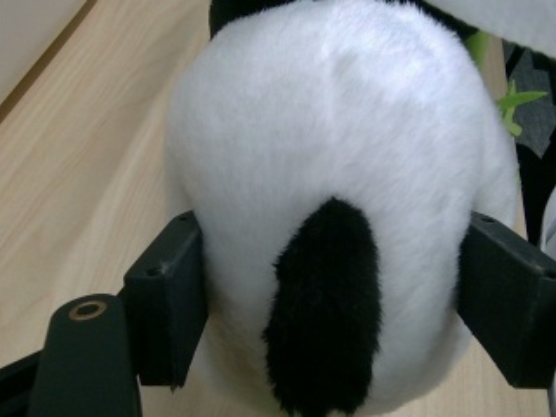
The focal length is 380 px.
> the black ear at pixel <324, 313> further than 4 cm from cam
yep
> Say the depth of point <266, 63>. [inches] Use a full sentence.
From the lens, point <266, 63> is about 3.6 in away.
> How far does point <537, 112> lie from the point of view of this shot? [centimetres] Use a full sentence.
From the viewpoint of this photo, point <537, 112> is 115.0 cm away.
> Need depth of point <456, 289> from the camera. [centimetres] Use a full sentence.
Point <456, 289> appears at a camera distance of 8.3 cm.
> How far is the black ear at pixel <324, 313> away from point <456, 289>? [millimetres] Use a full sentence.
As the crow flies, the black ear at pixel <324, 313> to point <456, 289> is 35 mm.
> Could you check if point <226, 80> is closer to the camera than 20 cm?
yep
